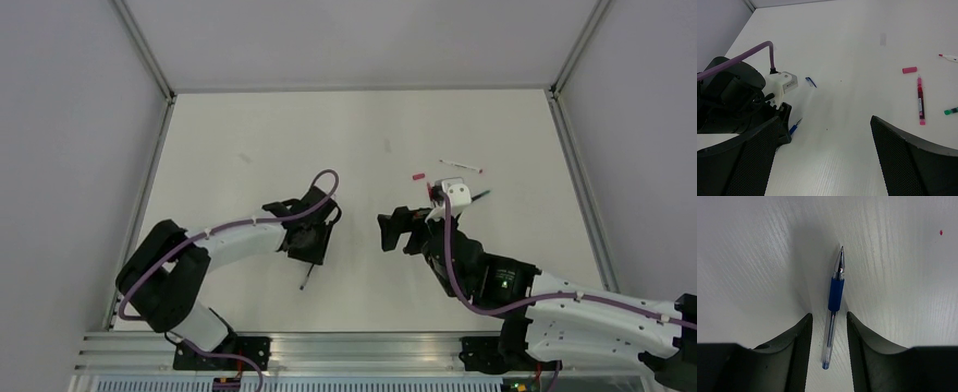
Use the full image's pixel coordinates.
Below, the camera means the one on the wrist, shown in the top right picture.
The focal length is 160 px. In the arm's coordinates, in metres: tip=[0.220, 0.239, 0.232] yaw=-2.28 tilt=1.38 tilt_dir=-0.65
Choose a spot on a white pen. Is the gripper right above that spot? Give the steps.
White pen: pixel (950, 57)
Spot straight below the gripper: (858, 157)
Offset right in the image ≈ 0.237 m
Offset up in the image ≈ 0.207 m
Image right, in the arm's axes = (cos(yaw), sin(yaw)) = (cos(-2.28), sin(-2.28)) = (-0.651, -0.759)
Image up, in the arm's axes = (-sin(yaw), cos(yaw)) = (0.759, -0.651)
Move = offset right · image right + offset up · image up = 0.237 · (-0.651, -0.759) + 0.207 · (0.759, -0.651) = (0.003, -0.315) m
Goal = tip + move = (0.220, 0.239) + (0.003, -0.315) = (0.223, -0.076) m
Distance to move = √(0.003² + (-0.315)²) = 0.315 m
Lined up (within 0.02 m)? 0.315 ≥ 0.02, so no
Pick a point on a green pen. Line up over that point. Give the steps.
Green pen: pixel (952, 110)
Spot straight below the gripper: (858, 157)
Offset right in the image ≈ 0.198 m
Offset up in the image ≈ 0.078 m
Image right, in the arm's axes = (cos(yaw), sin(yaw)) = (cos(-2.28), sin(-2.28)) = (-0.651, -0.759)
Image up, in the arm's axes = (-sin(yaw), cos(yaw)) = (0.759, -0.651)
Move = offset right · image right + offset up · image up = 0.198 · (-0.651, -0.759) + 0.078 · (0.759, -0.651) = (-0.070, -0.201) m
Goal = tip + move = (0.220, 0.239) + (-0.070, -0.201) = (0.150, 0.038) m
Distance to move = √((-0.070)² + (-0.201)²) = 0.213 m
Lined up before moving (within 0.02 m)? 0.213 ≥ 0.02, so no
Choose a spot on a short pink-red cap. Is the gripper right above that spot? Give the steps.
Short pink-red cap: pixel (909, 69)
Spot straight below the gripper: (858, 157)
Offset right in the image ≈ 0.145 m
Offset up in the image ≈ 0.192 m
Image right, in the arm's axes = (cos(yaw), sin(yaw)) = (cos(-2.28), sin(-2.28)) = (-0.651, -0.759)
Image up, in the arm's axes = (-sin(yaw), cos(yaw)) = (0.759, -0.651)
Move = offset right · image right + offset up · image up = 0.145 · (-0.651, -0.759) + 0.192 · (0.759, -0.651) = (0.051, -0.235) m
Goal = tip + move = (0.220, 0.239) + (0.051, -0.235) = (0.271, 0.004) m
Distance to move = √(0.051² + (-0.235)²) = 0.240 m
Lined up (within 0.02 m)? 0.240 ≥ 0.02, so no
